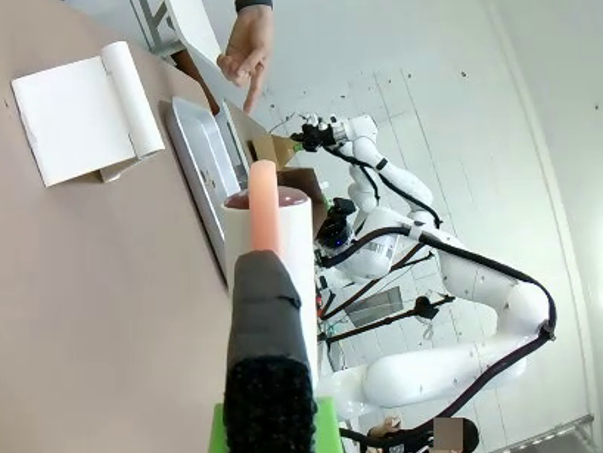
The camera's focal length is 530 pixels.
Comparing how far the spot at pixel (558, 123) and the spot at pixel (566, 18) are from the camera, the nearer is the spot at pixel (566, 18).
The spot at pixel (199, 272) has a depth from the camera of 76.5 centimeters.
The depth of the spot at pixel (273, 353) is 10.7 centimeters.
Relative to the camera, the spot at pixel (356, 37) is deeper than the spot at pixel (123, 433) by 346.3 centimeters.
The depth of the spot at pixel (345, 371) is 116.0 centimeters.
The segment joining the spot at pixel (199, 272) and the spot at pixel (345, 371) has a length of 53.3 centimeters.
